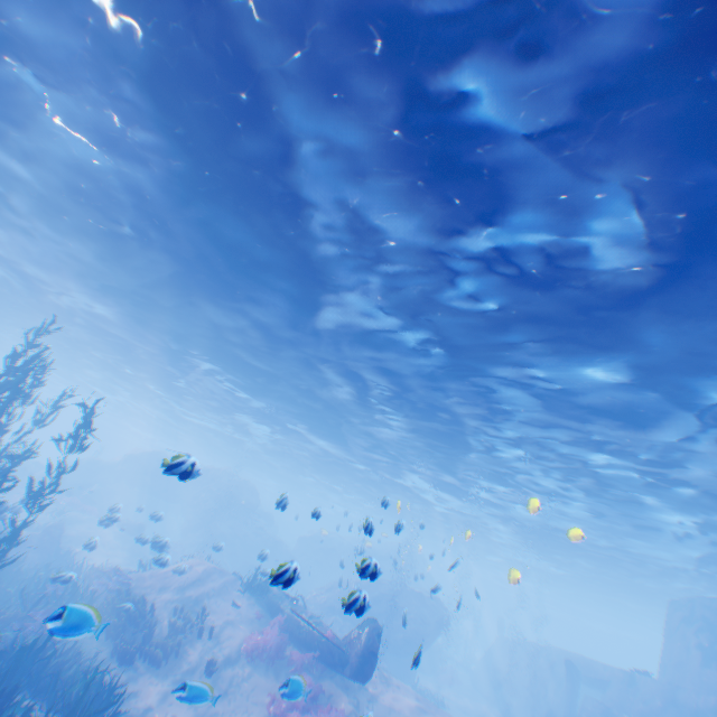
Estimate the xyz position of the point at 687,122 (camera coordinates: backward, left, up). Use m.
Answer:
(-5.46, -5.01, 3.59)

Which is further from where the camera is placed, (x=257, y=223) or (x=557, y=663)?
(x=557, y=663)

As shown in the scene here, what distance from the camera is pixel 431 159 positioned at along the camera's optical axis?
7199mm

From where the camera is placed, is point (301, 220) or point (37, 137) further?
point (37, 137)

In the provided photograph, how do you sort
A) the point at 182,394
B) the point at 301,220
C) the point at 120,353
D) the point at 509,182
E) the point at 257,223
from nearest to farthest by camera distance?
the point at 509,182, the point at 301,220, the point at 257,223, the point at 120,353, the point at 182,394

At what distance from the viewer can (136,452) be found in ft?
117

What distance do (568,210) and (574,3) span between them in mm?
3182

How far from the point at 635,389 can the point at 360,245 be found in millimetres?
9273

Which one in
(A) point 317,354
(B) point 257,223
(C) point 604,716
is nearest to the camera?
(B) point 257,223

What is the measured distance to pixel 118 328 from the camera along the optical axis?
21.9 meters

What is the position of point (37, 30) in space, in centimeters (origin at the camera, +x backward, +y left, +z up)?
(-774, 693, 708)

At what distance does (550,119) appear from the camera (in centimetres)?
600

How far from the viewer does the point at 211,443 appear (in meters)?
46.5

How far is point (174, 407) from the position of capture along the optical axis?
35.6 metres

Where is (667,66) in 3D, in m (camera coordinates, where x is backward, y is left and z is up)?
(-5.04, -4.34, 4.11)

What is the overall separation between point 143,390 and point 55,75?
98.9 feet

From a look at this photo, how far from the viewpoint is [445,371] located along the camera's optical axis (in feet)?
44.3

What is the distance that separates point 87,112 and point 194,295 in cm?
703

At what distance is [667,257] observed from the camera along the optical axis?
285 inches

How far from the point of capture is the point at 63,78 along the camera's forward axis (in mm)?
8523

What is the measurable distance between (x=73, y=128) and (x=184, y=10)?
5591mm

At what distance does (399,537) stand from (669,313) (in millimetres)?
63525
